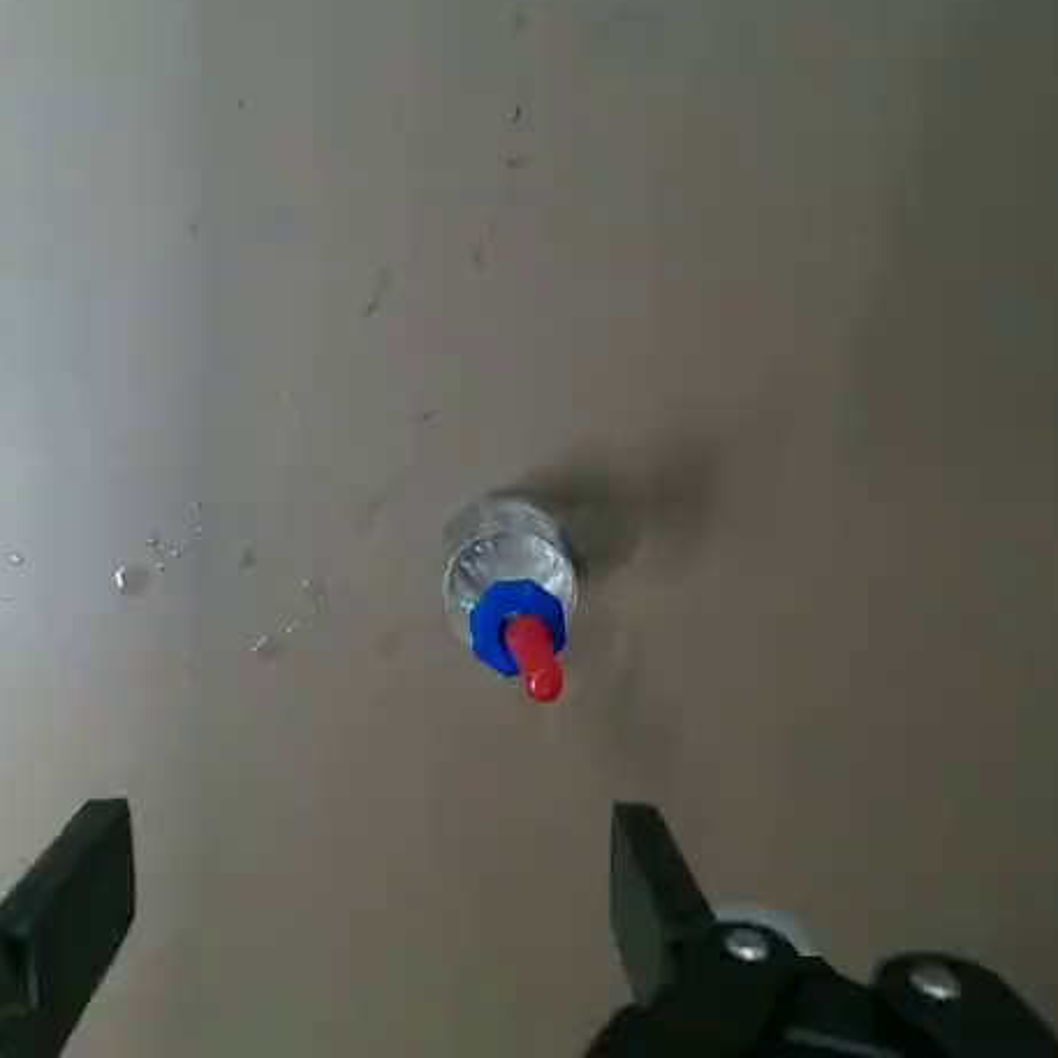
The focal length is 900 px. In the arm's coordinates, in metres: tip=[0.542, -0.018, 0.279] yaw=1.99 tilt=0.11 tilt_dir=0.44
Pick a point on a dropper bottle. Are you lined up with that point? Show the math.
Dropper bottle: pixel (510, 598)
Spot straight below the gripper: (408, 489)
Offset right in the image ≈ 0.038 m
Offset up in the image ≈ -0.019 m
Image right, in the arm's axes = (cos(yaw), sin(yaw)) = (cos(1.99), sin(1.99)) = (-0.407, 0.913)
Image up, in the arm's axes = (-sin(yaw), cos(yaw)) = (-0.913, -0.407)
Move = offset right * image right + offset up * image up = 0.038 * (-0.407, 0.913) + (-0.019) * (-0.913, -0.407) = (0.002, 0.042) m
Target = tip + move = (0.542, -0.018) + (0.002, 0.042) = (0.544, 0.024) m
Length of the move = sqrt(0.002^2 + 0.042^2) = 0.042 m
Lined up (within 0.02 m)? 0.042 >= 0.02, so no
